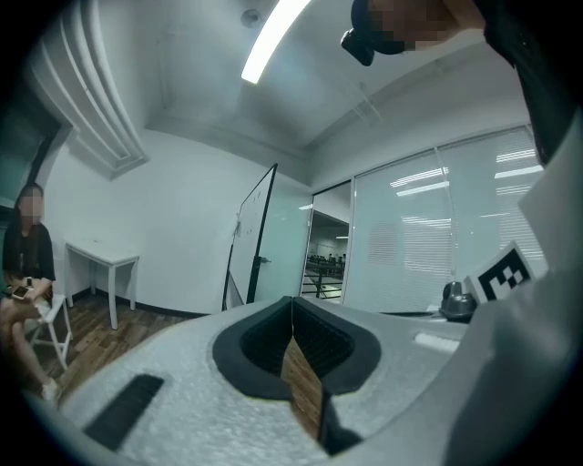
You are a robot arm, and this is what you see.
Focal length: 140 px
Say the depth of the point at x=315, y=145.
About 2.81 metres.
How far does the point at x=236, y=154 lie from the point of view of this shot?
About 2.02 metres.
How far apart, point to point, are the point at x=263, y=165 and the point at x=287, y=181?
About 0.51 metres.
Is the point at x=263, y=165 at less than 1 metre from the camera?
No.
Please report how much more distance separates the camera from the point at x=297, y=252 than from the point at x=237, y=222.
About 0.46 metres.
For this image, determine the depth of the point at x=206, y=305.
About 1.64 metres.
